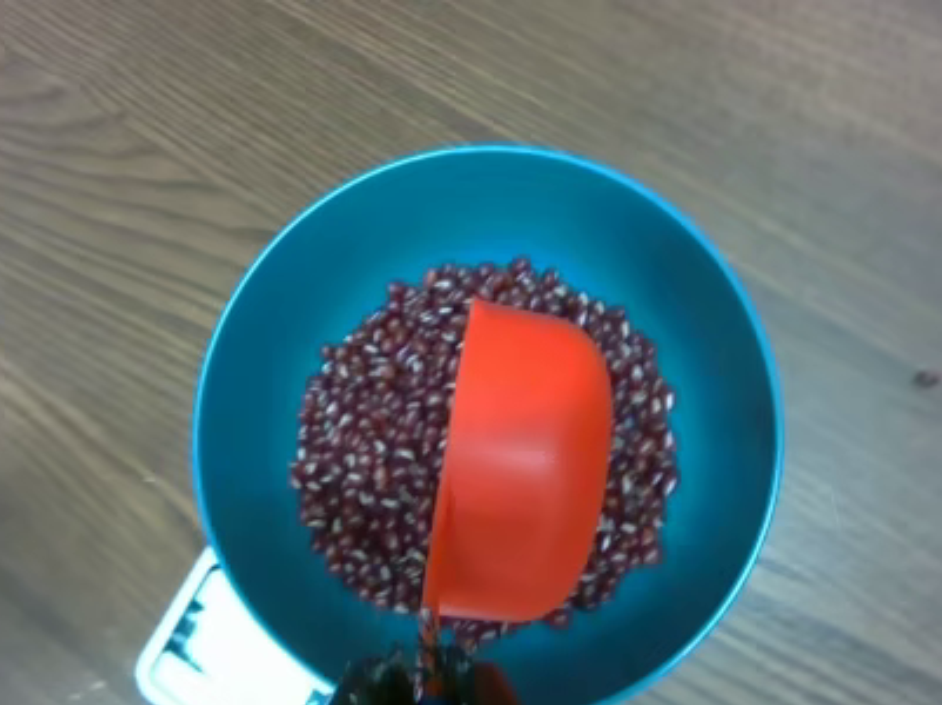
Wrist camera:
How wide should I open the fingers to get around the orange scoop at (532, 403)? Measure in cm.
2.9
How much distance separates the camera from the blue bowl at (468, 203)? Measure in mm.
247
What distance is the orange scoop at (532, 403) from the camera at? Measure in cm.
13.0
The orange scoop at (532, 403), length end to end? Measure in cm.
5.6
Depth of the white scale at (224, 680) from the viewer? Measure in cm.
29.5
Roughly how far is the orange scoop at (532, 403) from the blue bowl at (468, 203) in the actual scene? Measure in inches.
5.3
